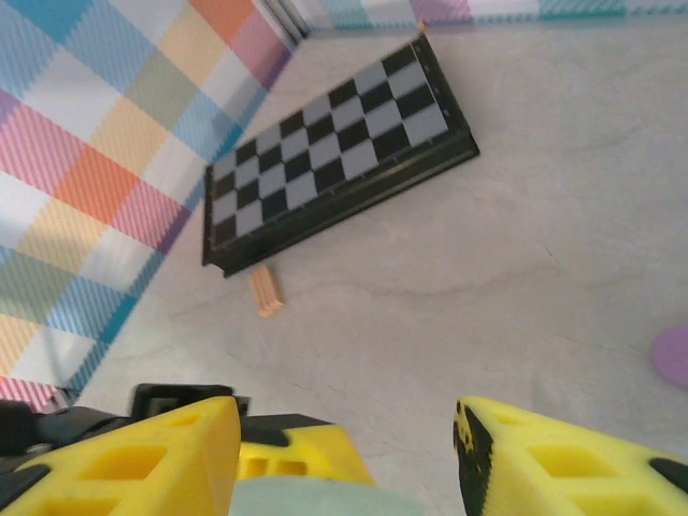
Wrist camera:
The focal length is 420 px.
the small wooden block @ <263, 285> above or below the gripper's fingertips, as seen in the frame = above
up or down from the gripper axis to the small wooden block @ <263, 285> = down
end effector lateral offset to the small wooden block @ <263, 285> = 0.09 m to the left
